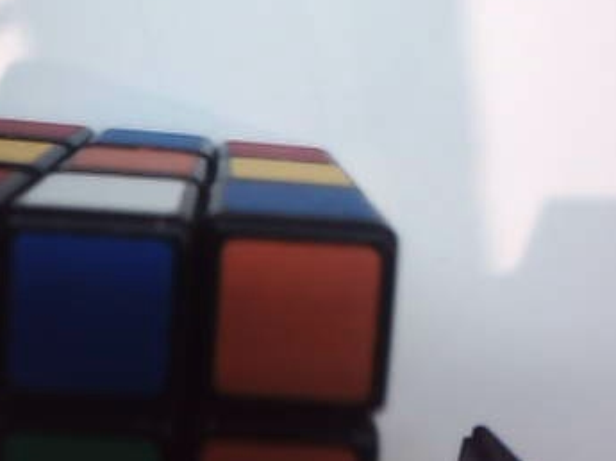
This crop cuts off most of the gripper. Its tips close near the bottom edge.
Operator: Which way should you move, and how far in each direction, so you point directly at the cube near (99, 242)? [centimeters]
Robot: Left by 0.4 cm and up by 3.4 cm.
